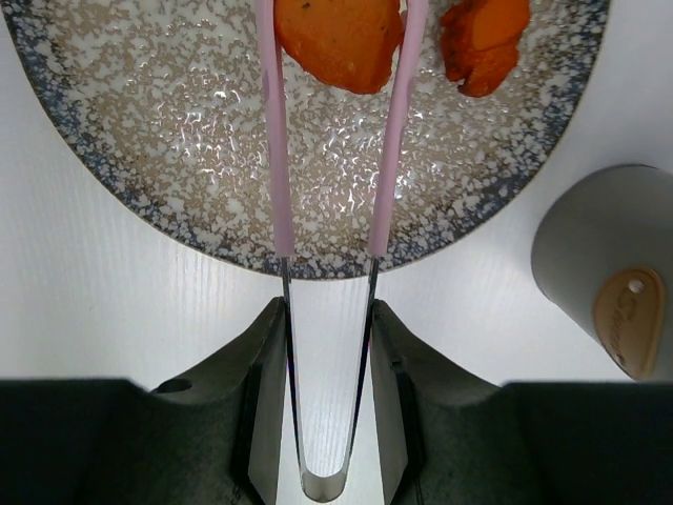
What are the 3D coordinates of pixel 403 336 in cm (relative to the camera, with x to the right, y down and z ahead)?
(1.7, 2.1, 10.6)

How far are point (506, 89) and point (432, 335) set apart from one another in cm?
16.3

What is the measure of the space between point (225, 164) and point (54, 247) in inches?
4.64

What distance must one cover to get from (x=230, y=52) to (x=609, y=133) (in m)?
0.218

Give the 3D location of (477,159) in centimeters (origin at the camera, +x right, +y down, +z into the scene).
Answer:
(7.9, -5.5, 23.0)

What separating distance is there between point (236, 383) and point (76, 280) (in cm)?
22.8

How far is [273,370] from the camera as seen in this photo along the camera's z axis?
84 mm

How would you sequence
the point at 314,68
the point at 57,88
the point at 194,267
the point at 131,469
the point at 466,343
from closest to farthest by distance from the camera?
the point at 131,469 → the point at 314,68 → the point at 57,88 → the point at 194,267 → the point at 466,343

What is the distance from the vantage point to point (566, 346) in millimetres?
305

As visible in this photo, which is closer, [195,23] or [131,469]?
[131,469]

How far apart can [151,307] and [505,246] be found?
0.761 ft

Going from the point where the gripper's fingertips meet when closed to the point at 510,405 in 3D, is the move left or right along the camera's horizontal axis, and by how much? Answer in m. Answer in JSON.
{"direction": "right", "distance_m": 0.016}

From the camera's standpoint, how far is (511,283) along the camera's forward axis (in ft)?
0.912

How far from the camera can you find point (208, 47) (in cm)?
19.8

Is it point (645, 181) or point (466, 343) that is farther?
point (466, 343)

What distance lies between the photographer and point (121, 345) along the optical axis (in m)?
0.273

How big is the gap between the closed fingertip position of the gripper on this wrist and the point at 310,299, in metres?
0.121

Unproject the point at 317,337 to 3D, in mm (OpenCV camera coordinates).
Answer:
(-14, 55, 282)

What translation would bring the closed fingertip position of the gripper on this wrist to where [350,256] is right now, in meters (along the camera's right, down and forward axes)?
(0.009, -0.019, 0.093)

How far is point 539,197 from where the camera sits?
0.253m

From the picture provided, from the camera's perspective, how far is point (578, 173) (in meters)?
0.249

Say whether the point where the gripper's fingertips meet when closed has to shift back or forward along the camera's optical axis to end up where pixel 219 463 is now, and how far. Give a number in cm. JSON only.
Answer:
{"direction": "back", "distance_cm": 9.9}

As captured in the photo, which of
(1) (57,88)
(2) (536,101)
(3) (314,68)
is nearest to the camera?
(3) (314,68)

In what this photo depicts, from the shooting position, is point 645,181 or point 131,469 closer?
point 131,469

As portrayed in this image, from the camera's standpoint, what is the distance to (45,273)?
0.247 metres

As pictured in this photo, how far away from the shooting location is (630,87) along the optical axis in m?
0.230

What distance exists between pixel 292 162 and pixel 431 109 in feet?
0.262
